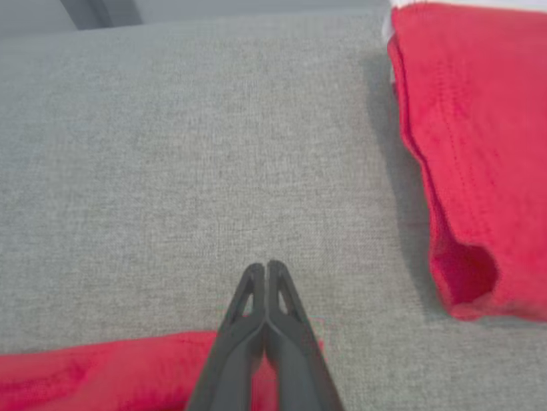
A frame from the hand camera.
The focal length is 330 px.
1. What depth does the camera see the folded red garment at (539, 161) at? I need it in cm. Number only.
11.6
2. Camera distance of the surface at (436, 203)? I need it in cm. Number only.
11.3
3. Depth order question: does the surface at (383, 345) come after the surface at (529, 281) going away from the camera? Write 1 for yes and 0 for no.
1
